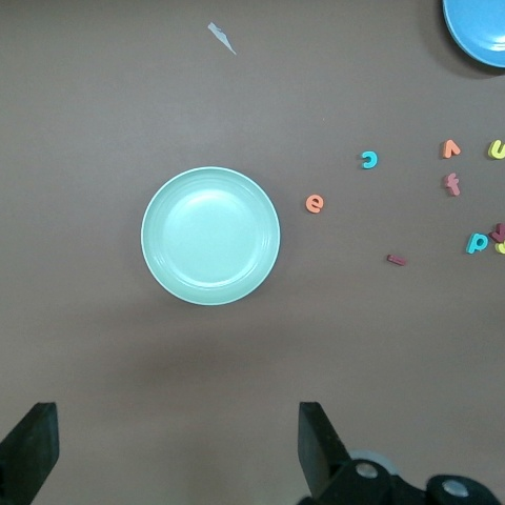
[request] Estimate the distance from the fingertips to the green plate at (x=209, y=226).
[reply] approx. 446mm
